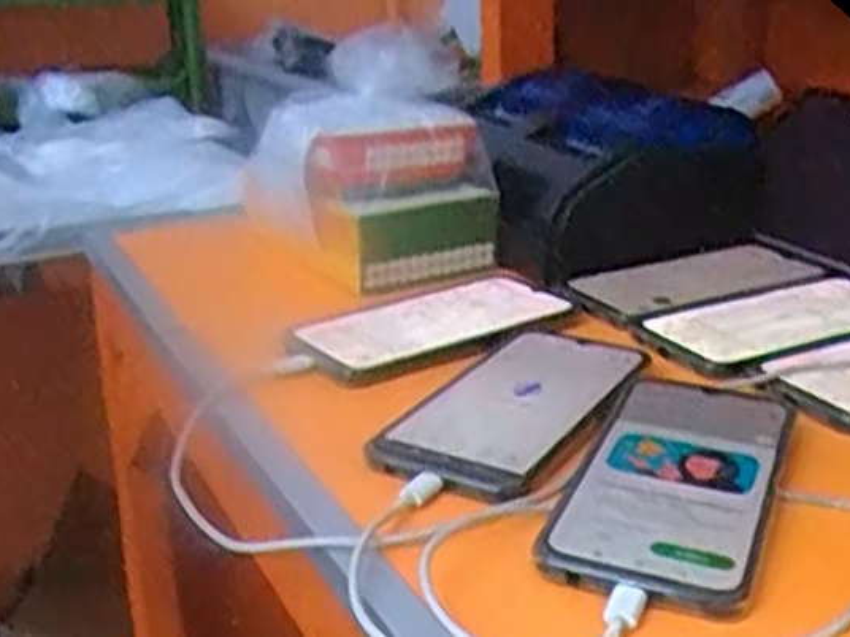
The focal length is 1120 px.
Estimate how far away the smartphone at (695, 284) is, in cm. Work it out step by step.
Edge pixels: (584, 305), (804, 261)
True size across the line of sight ~ 14.3 cm
Apparent size = sqrt((804 - 584)**2 + (305 - 261)**2) = 224 px
Depth = focal length * true size / apparent size = 1120 * 14.3 / 224 = 71.5 cm
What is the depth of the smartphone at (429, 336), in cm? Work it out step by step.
Edge pixels: (319, 365), (567, 300)
True size across the line of sight ~ 14.9 cm
Apparent size = sqrt((567 - 319)**2 + (365 - 300)**2) = 256 px
Depth = focal length * true size / apparent size = 1120 * 14.9 / 256 = 65.2 cm
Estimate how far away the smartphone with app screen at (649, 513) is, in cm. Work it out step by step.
Edge pixels: (698, 386), (647, 597)
True size across the line of sight ~ 9.2 cm
Apparent size = sqrt((698 - 647)**2 + (597 - 386)**2) = 217 px
Depth = focal length * true size / apparent size = 1120 * 9.2 / 217 = 47.5 cm
